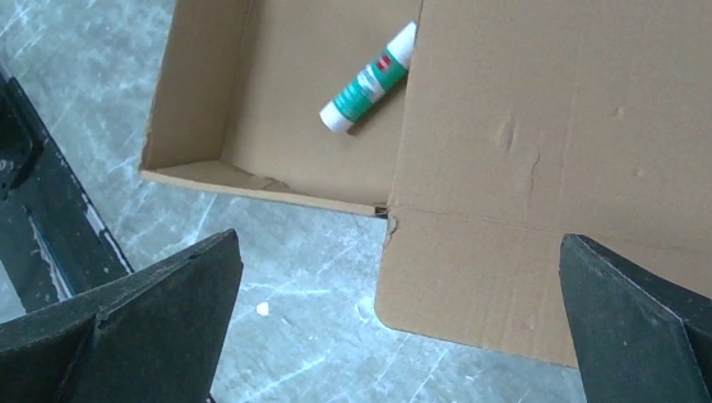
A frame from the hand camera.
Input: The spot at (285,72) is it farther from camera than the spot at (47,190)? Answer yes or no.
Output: no
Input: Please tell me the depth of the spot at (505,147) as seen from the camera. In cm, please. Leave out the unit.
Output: 24.1
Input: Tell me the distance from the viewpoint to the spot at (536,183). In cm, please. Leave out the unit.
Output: 23.4
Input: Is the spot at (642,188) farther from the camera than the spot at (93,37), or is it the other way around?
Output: spot at (93,37)
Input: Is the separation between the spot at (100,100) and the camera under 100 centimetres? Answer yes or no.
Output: yes
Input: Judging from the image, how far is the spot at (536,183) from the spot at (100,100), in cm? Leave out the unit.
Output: 42.7
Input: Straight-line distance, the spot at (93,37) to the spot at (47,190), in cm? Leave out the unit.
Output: 14.8
